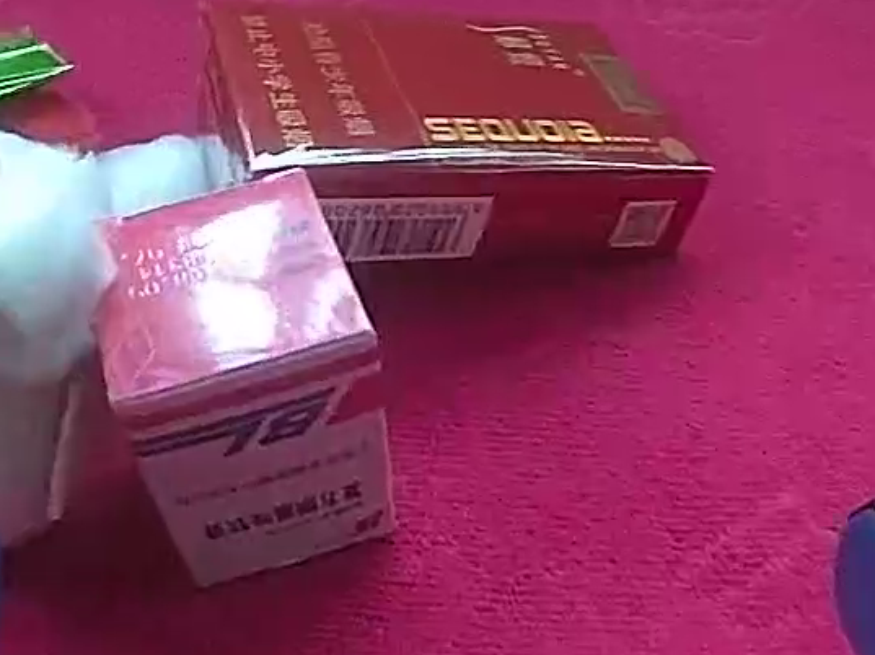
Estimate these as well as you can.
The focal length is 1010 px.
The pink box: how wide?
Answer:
3.2 centimeters
